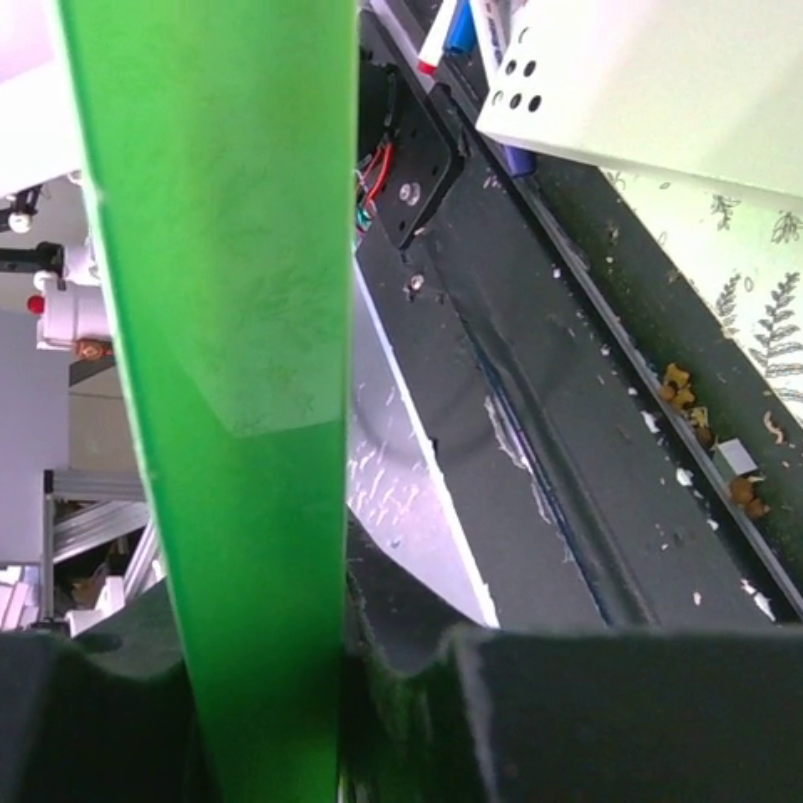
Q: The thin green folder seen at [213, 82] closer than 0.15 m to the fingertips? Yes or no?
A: Yes.
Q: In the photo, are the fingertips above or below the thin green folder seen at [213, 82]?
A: Below.
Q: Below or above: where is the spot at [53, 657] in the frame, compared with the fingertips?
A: Below.
